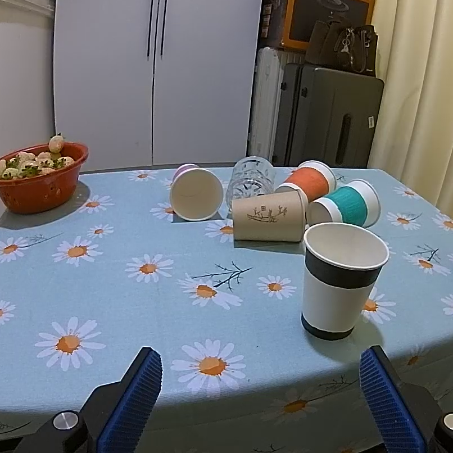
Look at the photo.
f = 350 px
Actual length of the brown paper cup located at (275, 216), please. Answer: 0.089 m
Actual length of the black-banded white paper cup located at (328, 275), please. Answer: 0.107 m
Tell me if the brown paper cup located at (275, 216) would slide into a 0.1 m opening without touching the sides. True or false? Answer: True
What depth would a depth sensor at the camera report for the brown paper cup located at (275, 216)? Answer: 0.421 m
Can I get the width of the black-banded white paper cup located at (328, 275)? Answer: 0.059 m
How far from the brown paper cup located at (275, 216) is the black-banded white paper cup located at (328, 275)? Answer: 0.166 m
